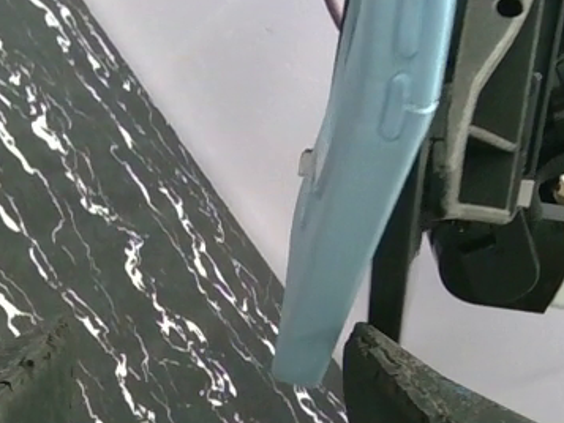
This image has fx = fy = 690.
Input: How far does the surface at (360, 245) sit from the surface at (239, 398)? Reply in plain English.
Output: Straight line: 19.1 in.
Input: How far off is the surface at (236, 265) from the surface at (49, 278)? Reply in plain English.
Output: Close to 11.1 in.
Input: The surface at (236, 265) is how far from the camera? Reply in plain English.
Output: 29.1 in or so.
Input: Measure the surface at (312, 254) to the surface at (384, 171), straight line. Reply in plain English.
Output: I get 1.0 in.
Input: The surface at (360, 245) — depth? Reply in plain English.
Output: Approximately 5.2 in.
